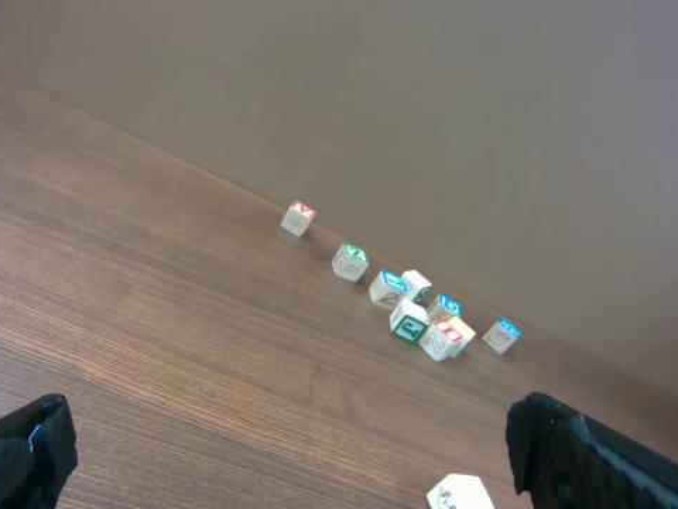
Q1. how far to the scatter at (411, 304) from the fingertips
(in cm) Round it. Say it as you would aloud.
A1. Forty-two centimetres

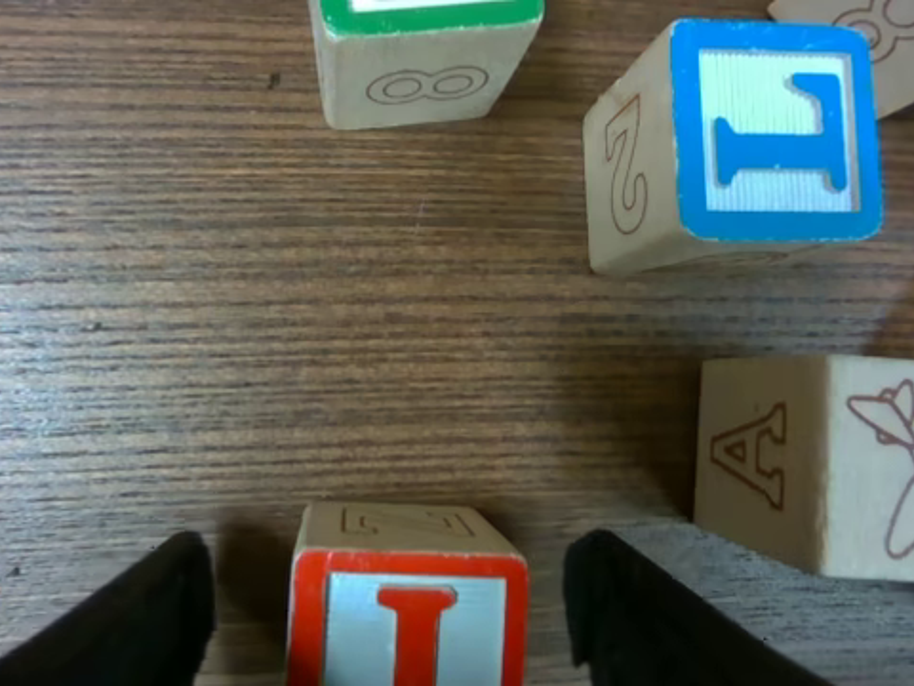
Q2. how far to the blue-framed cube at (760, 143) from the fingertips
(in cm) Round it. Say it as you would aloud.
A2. Eight centimetres

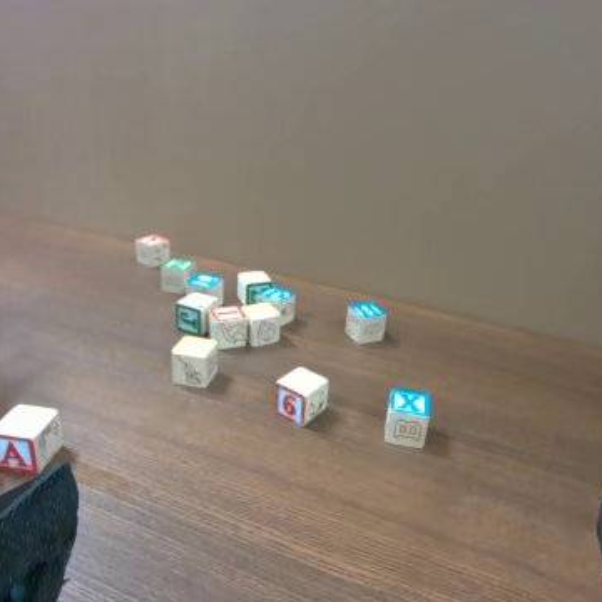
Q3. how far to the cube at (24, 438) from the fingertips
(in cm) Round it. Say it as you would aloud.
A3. Thirty-one centimetres

